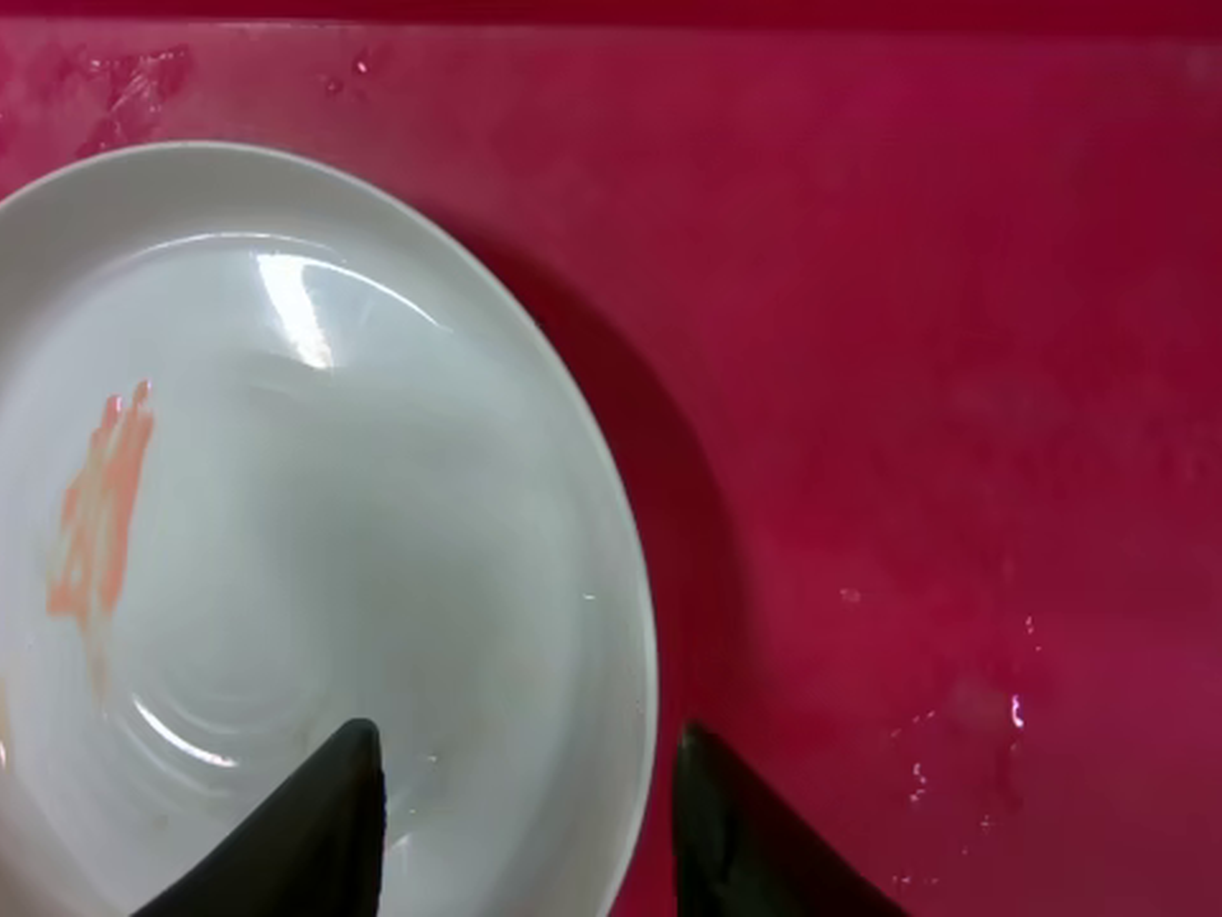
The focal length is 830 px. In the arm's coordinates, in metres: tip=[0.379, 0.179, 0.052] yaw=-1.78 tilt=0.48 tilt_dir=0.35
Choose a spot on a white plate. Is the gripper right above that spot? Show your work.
White plate: pixel (378, 556)
Going straight down, the gripper lands at: (603, 654)
Offset right in the image ≈ -0.046 m
Offset up in the image ≈ 0.014 m
Image right, in the arm's axes = (cos(yaw), sin(yaw)) = (cos(-1.78), sin(-1.78)) = (-0.208, -0.978)
Image up, in the arm's axes = (-sin(yaw), cos(yaw)) = (0.978, -0.208)
Move = offset right * image right + offset up * image up = -0.046 * (-0.208, -0.978) + 0.014 * (0.978, -0.208) = (0.023, 0.042) m
New position = tip + move = (0.379, 0.179) + (0.023, 0.042) = (0.402, 0.221) m
Length of the move = sqrt(0.023^2 + 0.042^2) = 0.048 m
Lined up (within 0.02 m)? 0.048 >= 0.02, so no
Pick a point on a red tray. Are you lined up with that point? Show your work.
Red tray: pixel (917, 245)
Going straight down, the gripper lands at: (603, 654)
Offset right in the image ≈ 0.049 m
Offset up in the image ≈ 0.069 m
Image right, in the arm's axes = (cos(yaw), sin(yaw)) = (cos(-1.78), sin(-1.78)) = (-0.208, -0.978)
Image up, in the arm's axes = (-sin(yaw), cos(yaw)) = (0.978, -0.208)
Move = offset right * image right + offset up * image up = 0.049 * (-0.208, -0.978) + 0.069 * (0.978, -0.208) = (0.057, -0.062) m
New position = tip + move = (0.379, 0.179) + (0.057, -0.062) = (0.436, 0.117) m
Length of the move = sqrt(0.057^2 + (-0.062)^2) = 0.084 m
Lined up (within 0.02 m)? 0.084 >= 0.02, so no
